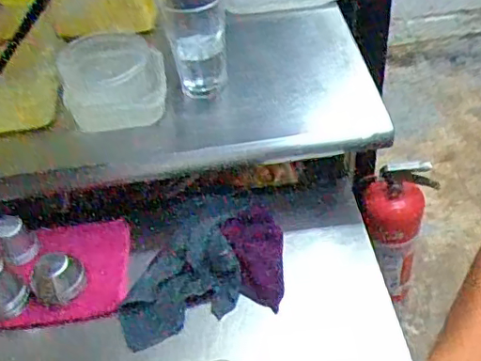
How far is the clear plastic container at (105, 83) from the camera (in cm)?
73.8
